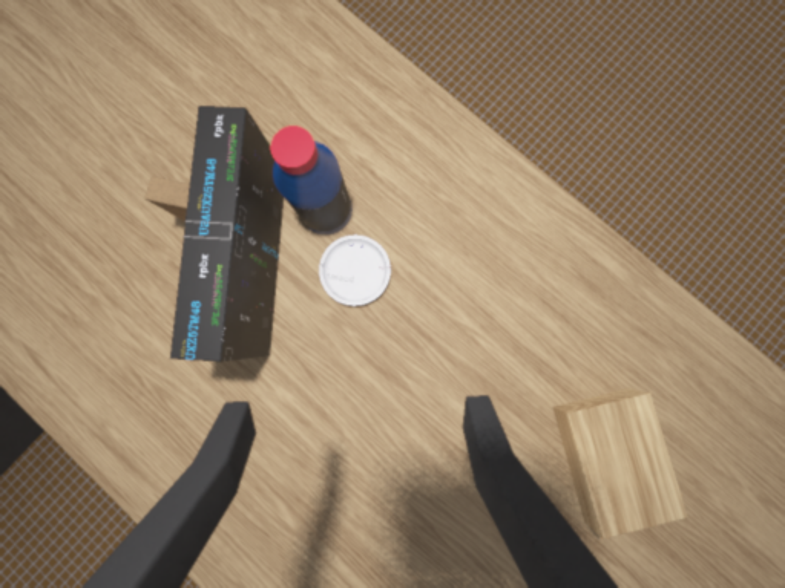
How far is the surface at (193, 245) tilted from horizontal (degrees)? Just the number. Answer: 0
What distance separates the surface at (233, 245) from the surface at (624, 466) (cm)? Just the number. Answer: 37.3
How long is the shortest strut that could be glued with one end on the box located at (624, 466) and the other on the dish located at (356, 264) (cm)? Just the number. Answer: 19.9
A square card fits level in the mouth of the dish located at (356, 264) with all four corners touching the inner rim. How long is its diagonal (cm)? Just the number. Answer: 6.3
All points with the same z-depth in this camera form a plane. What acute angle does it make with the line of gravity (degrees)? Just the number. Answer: 84
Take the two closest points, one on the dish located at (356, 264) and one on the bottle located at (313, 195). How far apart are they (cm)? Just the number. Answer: 1.0
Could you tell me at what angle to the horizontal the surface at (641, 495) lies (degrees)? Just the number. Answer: 0
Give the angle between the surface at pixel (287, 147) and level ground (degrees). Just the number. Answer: 0
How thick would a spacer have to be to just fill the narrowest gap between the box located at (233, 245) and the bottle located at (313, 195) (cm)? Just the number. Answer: 1.8
